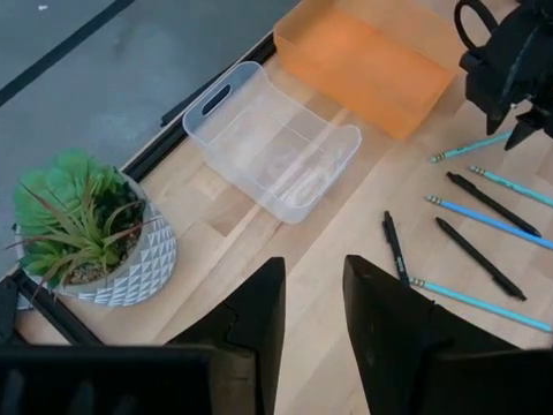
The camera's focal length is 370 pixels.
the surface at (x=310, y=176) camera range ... 526 millimeters.
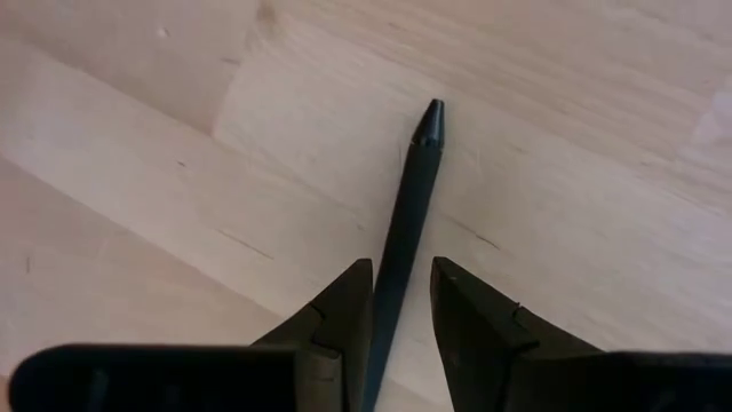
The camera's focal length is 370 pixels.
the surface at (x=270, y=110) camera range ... 128 millimeters.
